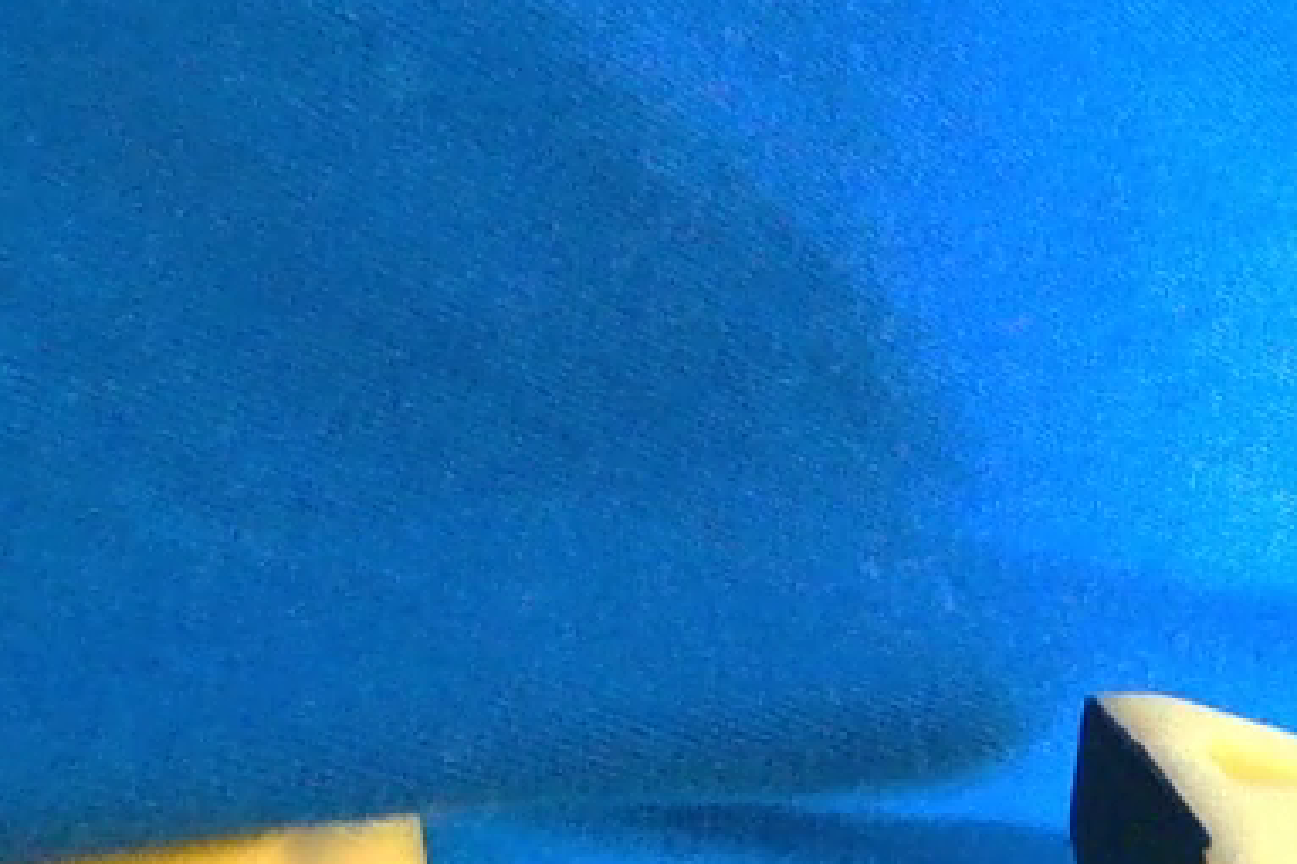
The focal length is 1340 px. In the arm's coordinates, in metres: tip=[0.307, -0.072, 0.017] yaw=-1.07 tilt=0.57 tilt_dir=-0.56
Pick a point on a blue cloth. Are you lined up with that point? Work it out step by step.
Blue cloth: pixel (662, 69)
Spot straight below the gripper: (725, 767)
Gap right in the image: about -0.001 m
Gap up in the image: about 0.048 m
Image right, in the arm's axes = (cos(yaw), sin(yaw)) = (cos(-1.07), sin(-1.07)) = (0.480, -0.877)
Image up, in the arm's axes = (-sin(yaw), cos(yaw)) = (0.877, 0.480)
Move = gap right * image right + gap up * image up = -0.001 * (0.480, -0.877) + 0.048 * (0.877, 0.480) = (0.042, 0.024) m
New position = tip + move = (0.307, -0.072) + (0.042, 0.024) = (0.349, -0.048) m
Distance to move = sqrt(0.042^2 + 0.024^2) = 0.048 m
Lined up (within 0.02 m)? 0.048 >= 0.02, so no
